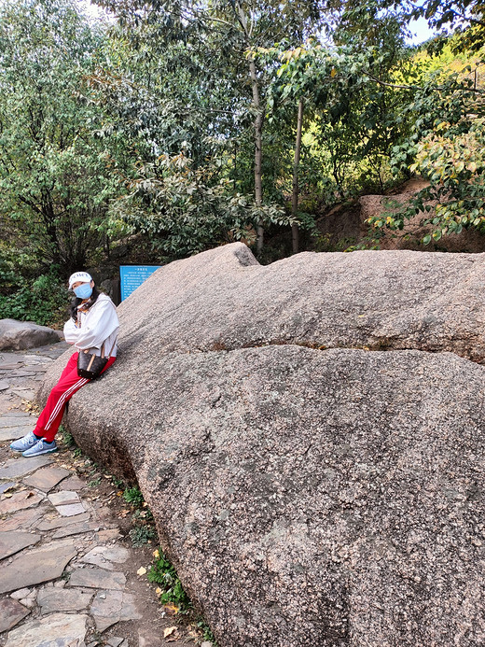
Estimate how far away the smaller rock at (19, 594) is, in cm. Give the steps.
Opposite edges: (10, 596), (32, 590)
Actual size ~ 12.3 cm
Size in the image = sqrt((32 - 10)**2 + (596 - 590)**2) = 23 px
Focal length ~ 470 px
Depth = focal length * actual size / size in the image = 470 * 12.3 / 23 = 251.3 cm
